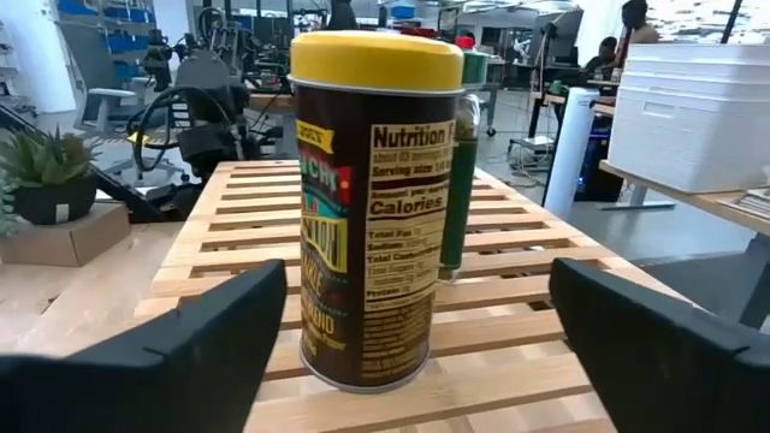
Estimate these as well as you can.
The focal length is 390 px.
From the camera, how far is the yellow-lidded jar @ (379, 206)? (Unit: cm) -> Approximately 10.3 cm
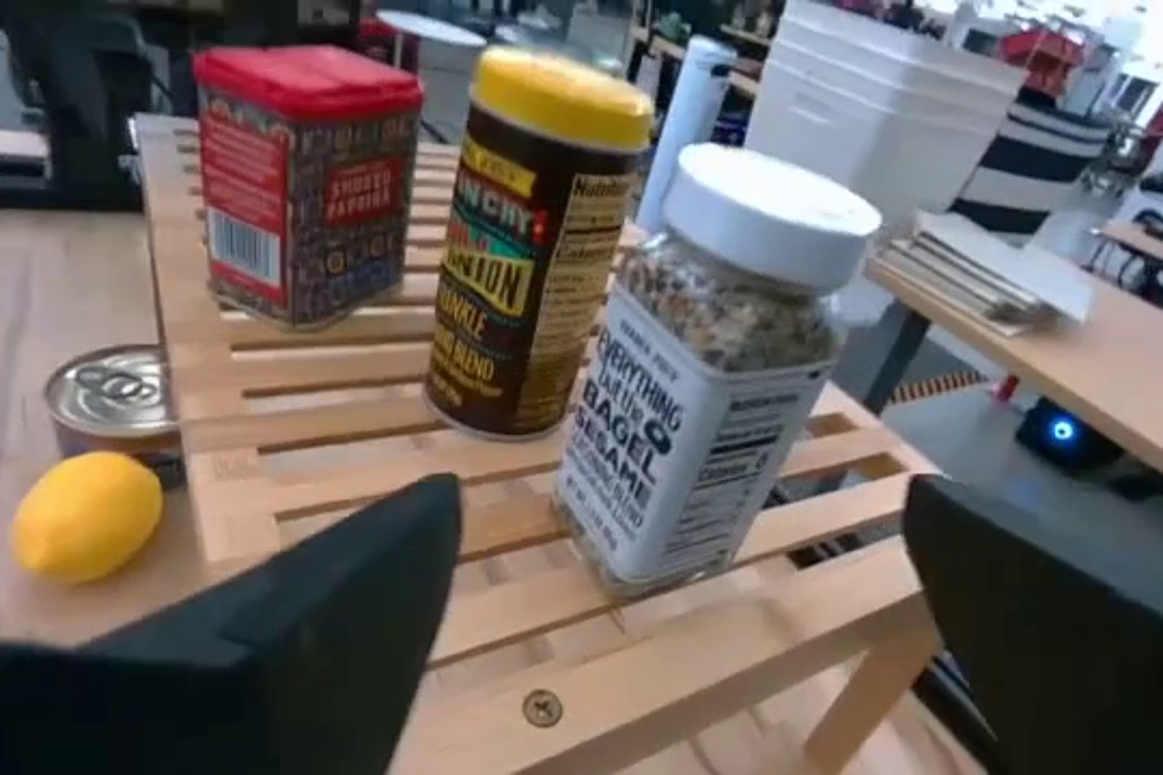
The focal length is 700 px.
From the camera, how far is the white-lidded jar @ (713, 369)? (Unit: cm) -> Approximately 14.0 cm
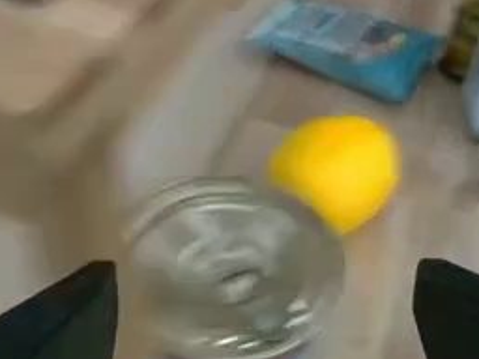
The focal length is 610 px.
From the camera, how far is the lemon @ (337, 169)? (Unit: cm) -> Approximately 26.2 cm
